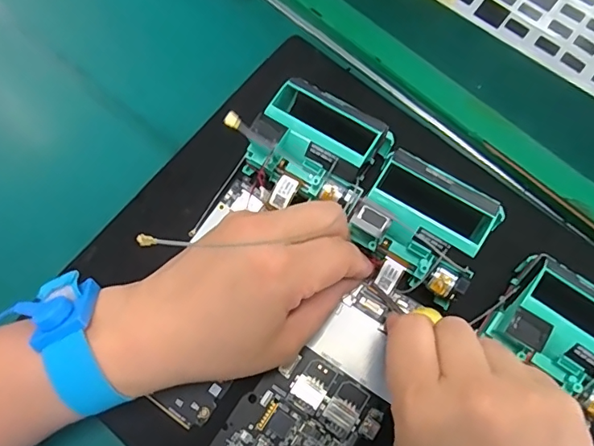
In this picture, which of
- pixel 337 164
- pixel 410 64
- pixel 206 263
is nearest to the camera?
pixel 206 263

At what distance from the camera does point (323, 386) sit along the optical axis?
257 millimetres

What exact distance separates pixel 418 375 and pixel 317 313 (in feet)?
0.21

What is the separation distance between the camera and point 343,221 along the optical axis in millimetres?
241

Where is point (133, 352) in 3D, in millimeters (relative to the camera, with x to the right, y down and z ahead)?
(-71, 56, 212)

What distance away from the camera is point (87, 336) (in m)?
0.21

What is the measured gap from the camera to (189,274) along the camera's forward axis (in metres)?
0.21

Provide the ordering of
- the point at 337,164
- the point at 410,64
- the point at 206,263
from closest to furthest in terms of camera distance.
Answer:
1. the point at 206,263
2. the point at 337,164
3. the point at 410,64

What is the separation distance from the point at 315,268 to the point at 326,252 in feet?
0.04

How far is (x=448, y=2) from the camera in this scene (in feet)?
1.00

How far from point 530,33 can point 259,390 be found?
266 millimetres

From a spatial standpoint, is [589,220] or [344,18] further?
[344,18]

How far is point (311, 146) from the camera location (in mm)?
259

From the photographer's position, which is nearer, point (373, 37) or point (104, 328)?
point (104, 328)

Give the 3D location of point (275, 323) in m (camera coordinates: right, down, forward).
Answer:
(-0.009, 0.044, 0.213)

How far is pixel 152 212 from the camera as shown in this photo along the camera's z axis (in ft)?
0.96

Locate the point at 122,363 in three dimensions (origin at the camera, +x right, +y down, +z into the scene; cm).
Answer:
(-7.6, 6.1, 21.1)

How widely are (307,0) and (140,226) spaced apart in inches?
6.90

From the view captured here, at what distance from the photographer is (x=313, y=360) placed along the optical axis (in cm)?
26.2

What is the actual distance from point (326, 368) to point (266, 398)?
36mm

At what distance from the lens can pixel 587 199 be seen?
0.27 m

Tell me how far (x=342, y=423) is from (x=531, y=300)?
11.3cm

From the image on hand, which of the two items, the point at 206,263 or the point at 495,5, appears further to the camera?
the point at 495,5
